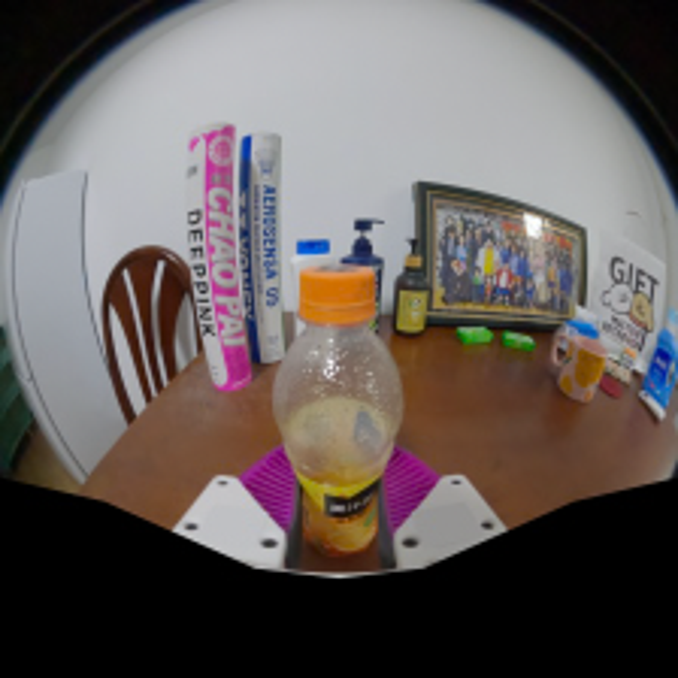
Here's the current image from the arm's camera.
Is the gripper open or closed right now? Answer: It's open, with the jaws apart on either side of the bottle.
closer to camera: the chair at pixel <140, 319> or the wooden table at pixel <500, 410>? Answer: The wooden table is closest.
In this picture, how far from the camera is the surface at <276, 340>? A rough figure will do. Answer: I'd say 45 cm.
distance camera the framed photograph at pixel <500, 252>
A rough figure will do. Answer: Around 57 cm.
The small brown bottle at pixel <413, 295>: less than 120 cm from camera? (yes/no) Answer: Yes.
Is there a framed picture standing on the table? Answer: Yes, there is.
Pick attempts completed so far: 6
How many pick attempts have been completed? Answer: 6 pick attempts
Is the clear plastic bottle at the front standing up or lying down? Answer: It's standing upright.
